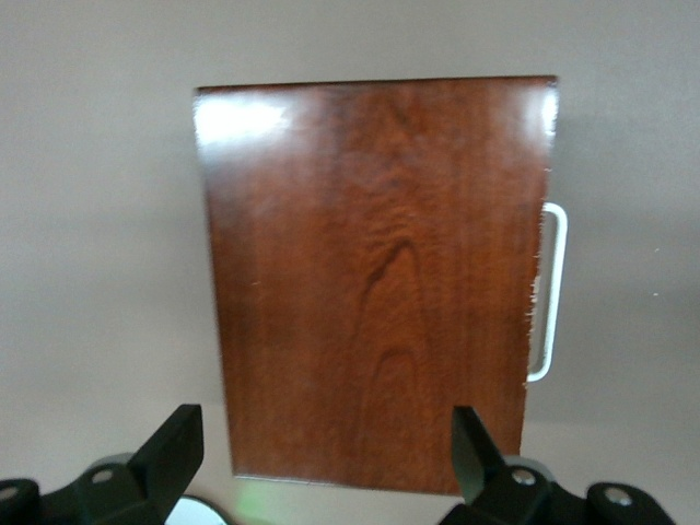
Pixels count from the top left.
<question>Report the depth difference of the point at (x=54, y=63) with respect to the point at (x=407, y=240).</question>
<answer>22 cm</answer>
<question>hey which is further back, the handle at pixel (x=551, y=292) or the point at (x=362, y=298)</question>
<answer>the handle at pixel (x=551, y=292)</answer>
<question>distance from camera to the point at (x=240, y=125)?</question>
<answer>32 cm</answer>
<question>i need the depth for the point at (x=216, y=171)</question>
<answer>33 cm</answer>
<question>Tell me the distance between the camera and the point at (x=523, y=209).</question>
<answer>31 cm</answer>
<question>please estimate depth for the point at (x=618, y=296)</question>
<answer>52 cm</answer>
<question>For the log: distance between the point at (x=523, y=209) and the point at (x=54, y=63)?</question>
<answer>60 cm</answer>
